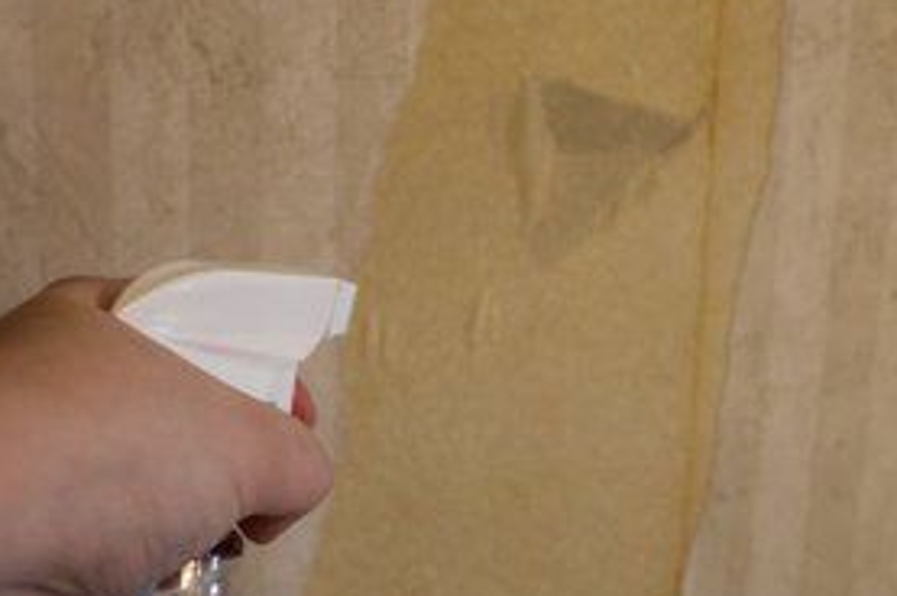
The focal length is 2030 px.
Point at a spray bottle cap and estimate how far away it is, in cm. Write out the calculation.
Pixel: (241, 322)
Opposite edges: (118, 302), (344, 332)
Size in the image = √((344 − 118)² + (332 − 302)²) = 228 px
Physical size ≈ 7.1 cm
Depth = focal length × physical size / size in the image = 2030 × 7.1 / 228 = 63.2 cm
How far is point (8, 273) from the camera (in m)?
0.724
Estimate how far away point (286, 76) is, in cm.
76.6
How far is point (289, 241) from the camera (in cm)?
78.2
